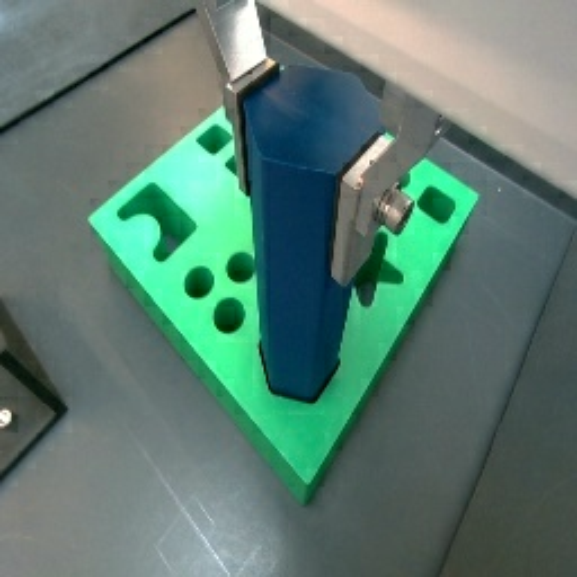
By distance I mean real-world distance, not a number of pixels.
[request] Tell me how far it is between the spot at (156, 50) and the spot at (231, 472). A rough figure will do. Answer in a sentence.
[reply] In the real scene, the spot at (156, 50) and the spot at (231, 472) are separated by 435 mm, point to point.
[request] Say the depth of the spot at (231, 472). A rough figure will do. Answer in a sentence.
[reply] The camera is separated from the spot at (231, 472) by 244 mm.
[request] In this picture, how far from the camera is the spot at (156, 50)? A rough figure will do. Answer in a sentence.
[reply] The depth of the spot at (156, 50) is 478 mm.
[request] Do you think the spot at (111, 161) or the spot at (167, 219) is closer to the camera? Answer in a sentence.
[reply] Of the spot at (111, 161) and the spot at (167, 219), the shallower in depth is the spot at (167, 219).
